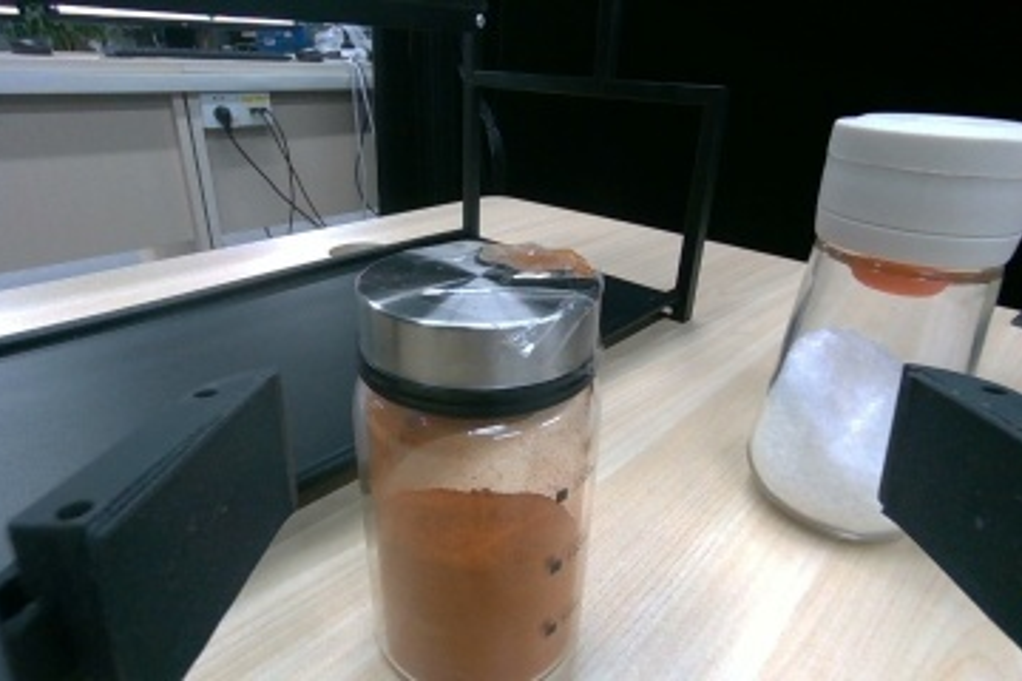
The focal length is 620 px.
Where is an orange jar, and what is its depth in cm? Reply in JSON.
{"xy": [478, 469], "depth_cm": 11.8}
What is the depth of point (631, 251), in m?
0.513
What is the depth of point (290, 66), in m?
1.601
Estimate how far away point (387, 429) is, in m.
0.121
